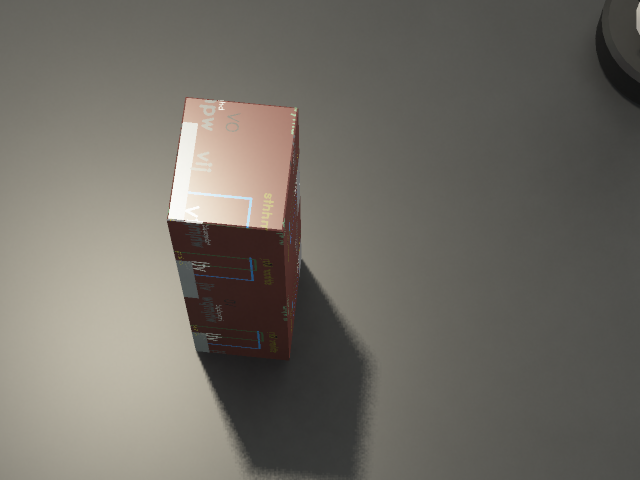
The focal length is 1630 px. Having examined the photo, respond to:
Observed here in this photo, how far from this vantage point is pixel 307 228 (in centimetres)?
107.9

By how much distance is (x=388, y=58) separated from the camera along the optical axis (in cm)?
112.6

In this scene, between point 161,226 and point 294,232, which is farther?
point 161,226

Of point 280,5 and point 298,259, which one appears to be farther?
point 280,5

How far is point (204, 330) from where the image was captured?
3.299ft

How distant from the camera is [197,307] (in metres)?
0.966

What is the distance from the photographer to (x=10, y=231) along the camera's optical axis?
107.8 cm

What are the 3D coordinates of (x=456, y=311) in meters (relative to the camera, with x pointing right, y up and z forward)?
(0.089, -0.046, 1.058)

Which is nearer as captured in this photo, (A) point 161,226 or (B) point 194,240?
(B) point 194,240

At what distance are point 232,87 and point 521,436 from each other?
308 mm

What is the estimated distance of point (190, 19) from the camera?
1.137 meters

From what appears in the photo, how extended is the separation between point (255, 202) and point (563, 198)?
1.028 feet

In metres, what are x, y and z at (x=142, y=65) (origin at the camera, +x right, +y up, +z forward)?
(-0.122, 0.120, 1.123)

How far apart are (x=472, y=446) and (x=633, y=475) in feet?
0.333

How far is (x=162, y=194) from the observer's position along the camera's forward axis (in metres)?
1.088

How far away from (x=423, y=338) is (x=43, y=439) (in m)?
0.250

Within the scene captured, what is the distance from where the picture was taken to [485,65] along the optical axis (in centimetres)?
112.4
